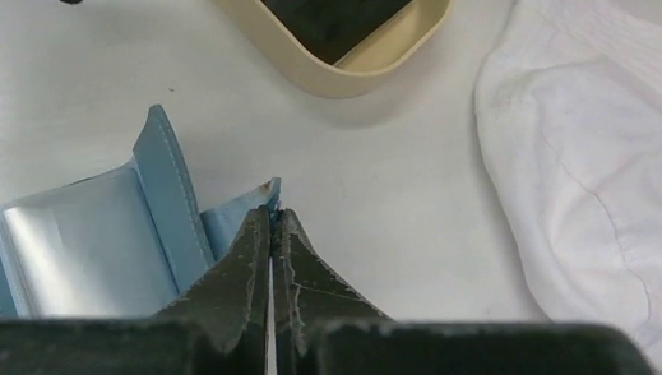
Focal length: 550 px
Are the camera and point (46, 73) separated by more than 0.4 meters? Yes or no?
no
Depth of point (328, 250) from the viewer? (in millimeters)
285 millimeters
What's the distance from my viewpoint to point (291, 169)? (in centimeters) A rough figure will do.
29 centimeters
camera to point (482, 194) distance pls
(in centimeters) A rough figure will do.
32 centimeters
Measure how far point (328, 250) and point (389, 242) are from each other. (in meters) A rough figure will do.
0.03 meters
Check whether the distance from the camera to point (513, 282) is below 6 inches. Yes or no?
no
